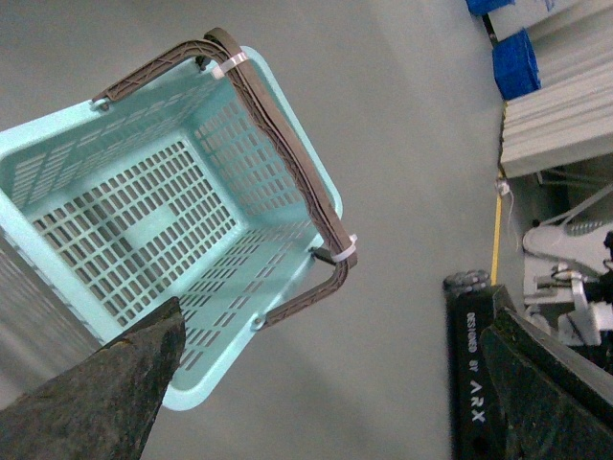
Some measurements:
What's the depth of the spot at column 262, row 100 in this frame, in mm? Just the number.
331
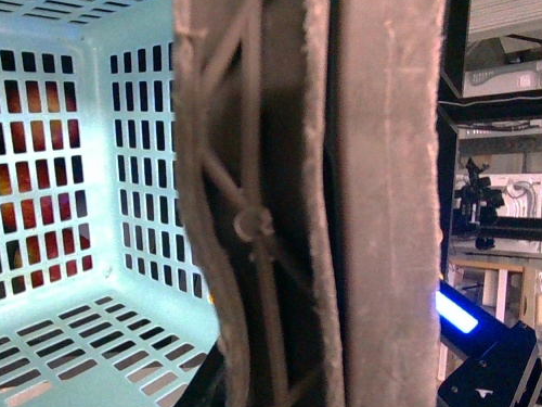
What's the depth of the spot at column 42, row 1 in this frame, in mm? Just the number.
237
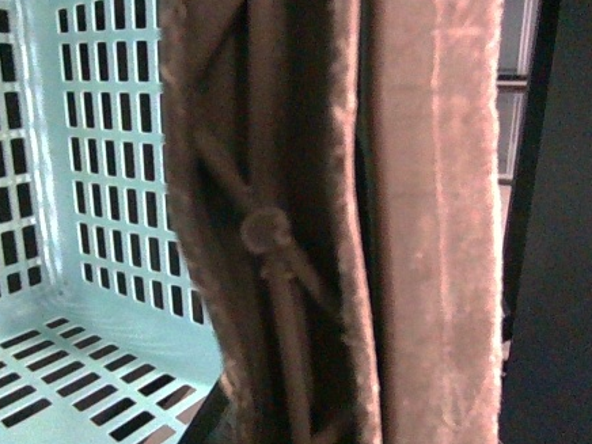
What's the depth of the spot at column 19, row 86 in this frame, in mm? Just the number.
310
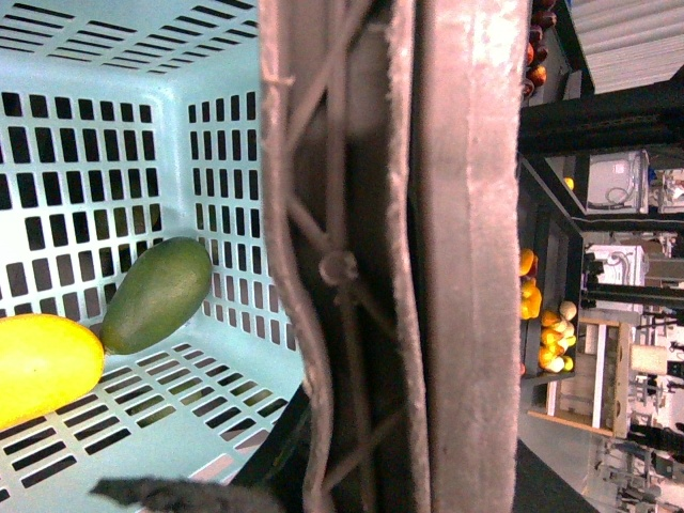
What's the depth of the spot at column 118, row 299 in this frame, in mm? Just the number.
289
